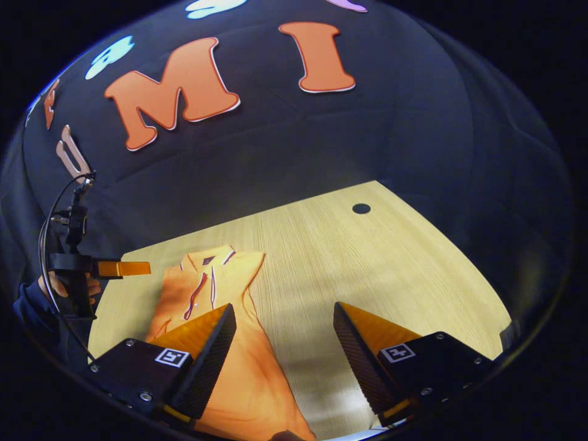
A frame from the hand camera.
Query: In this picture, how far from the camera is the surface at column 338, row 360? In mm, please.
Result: About 223 mm.
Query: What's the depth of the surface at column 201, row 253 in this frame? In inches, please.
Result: About 20.5 in.
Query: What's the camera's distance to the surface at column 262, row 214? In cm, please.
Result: About 64.2 cm.
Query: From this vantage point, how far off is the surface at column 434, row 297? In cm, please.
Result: About 26.3 cm.
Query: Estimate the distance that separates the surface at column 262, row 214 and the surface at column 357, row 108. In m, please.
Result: About 0.479 m.
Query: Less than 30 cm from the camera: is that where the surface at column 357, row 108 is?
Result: No.
